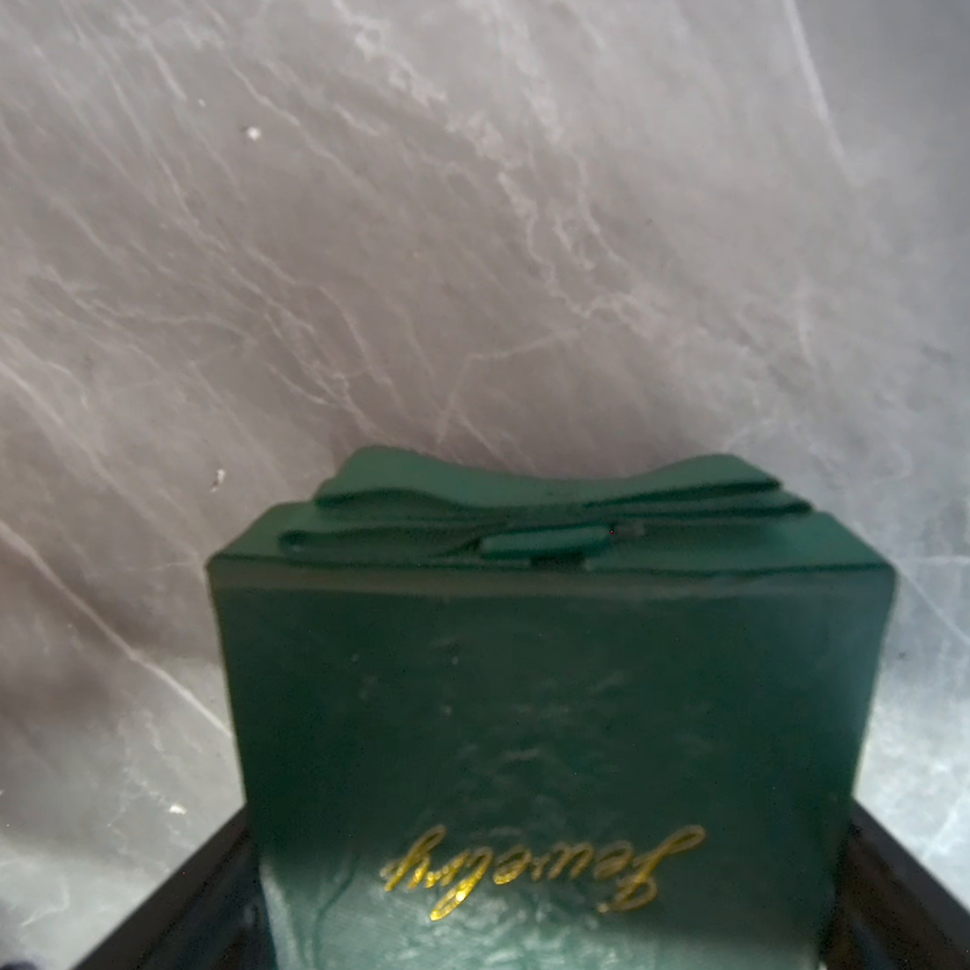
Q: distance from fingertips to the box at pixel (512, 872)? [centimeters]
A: 1.7
